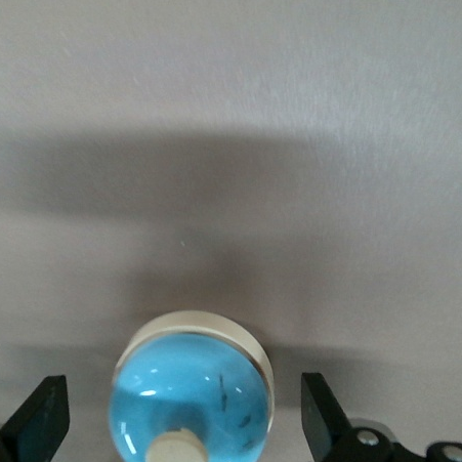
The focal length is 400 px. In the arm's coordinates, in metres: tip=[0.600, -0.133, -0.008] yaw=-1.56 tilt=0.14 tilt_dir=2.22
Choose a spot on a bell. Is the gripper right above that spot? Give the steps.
Bell: at (193, 394)
Spot straight below the gripper: (184, 381)
Offset right in the picture: about 0.009 m
Offset up in the picture: about 0.015 m, ignoring height (the point only appears below the landing spot because of the viewpoint)
Picture right, in the arm's axes = (cos(yaw), sin(yaw)) = (cos(-1.56), sin(-1.56)) = (0.011, -1.000)
Picture up, in the arm's axes = (-sin(yaw), cos(yaw)) = (1.000, 0.011)
Move = offset right * picture right + offset up * picture up = 0.009 * (0.011, -1.000) + 0.015 * (1.000, 0.011) = (0.015, -0.009) m
Target = tip + move = (0.600, -0.133) + (0.015, -0.009) = (0.615, -0.142) m
Length of the move = sqrt(0.015^2 + (-0.009)^2) = 0.017 m
Lined up (within 0.02 m)? 0.017 < 0.02, so yes
